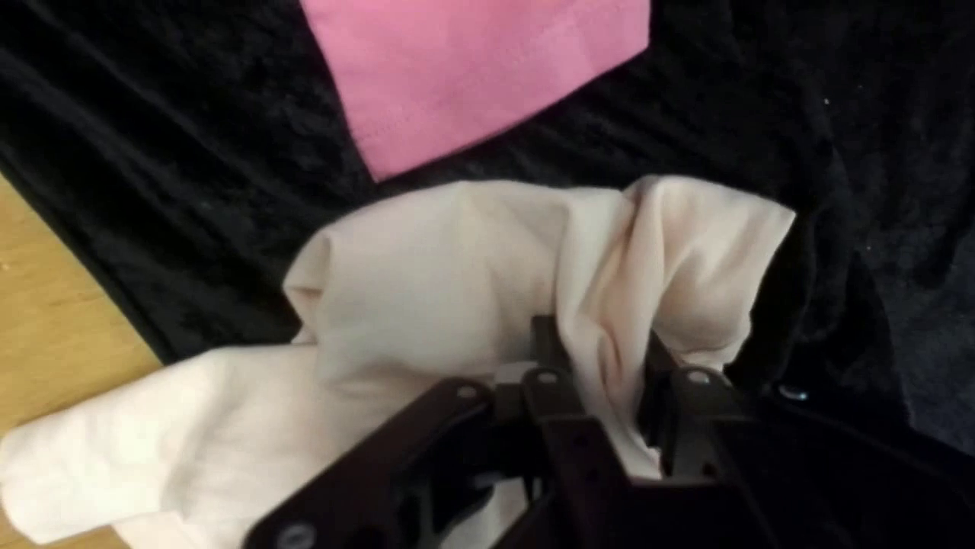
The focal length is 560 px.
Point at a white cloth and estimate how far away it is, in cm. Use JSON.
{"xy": [421, 280], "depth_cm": 15.0}
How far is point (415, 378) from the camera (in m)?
0.156
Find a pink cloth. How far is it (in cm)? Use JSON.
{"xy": [448, 67], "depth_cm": 15.1}
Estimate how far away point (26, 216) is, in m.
0.167
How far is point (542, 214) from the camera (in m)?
0.148
